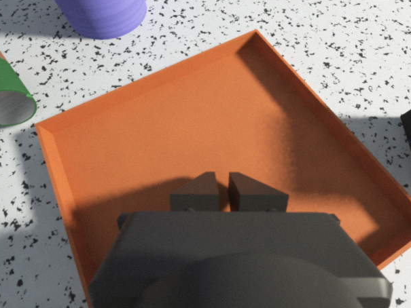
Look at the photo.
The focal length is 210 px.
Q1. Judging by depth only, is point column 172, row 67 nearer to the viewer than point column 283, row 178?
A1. no

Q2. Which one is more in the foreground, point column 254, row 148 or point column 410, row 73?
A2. point column 254, row 148

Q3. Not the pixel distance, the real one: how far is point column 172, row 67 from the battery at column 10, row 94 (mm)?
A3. 112mm

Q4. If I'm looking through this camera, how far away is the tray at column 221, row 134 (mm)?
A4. 154mm

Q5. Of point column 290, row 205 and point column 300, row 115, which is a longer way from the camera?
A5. point column 300, row 115

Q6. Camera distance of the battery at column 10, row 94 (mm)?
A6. 145mm

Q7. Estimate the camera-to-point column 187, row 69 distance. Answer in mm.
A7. 172mm

